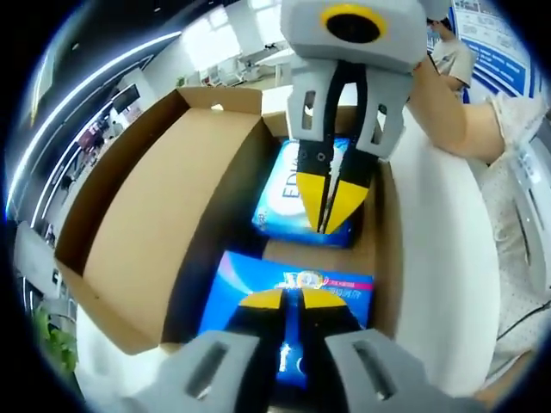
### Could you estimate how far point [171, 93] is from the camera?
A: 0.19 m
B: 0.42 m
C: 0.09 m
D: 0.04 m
A

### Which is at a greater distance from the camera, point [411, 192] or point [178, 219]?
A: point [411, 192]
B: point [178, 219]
A

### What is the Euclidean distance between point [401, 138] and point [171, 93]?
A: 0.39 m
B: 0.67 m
A

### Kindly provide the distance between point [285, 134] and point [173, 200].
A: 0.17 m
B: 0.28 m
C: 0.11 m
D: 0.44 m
A

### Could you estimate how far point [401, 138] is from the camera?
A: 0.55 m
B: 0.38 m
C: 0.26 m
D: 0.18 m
C

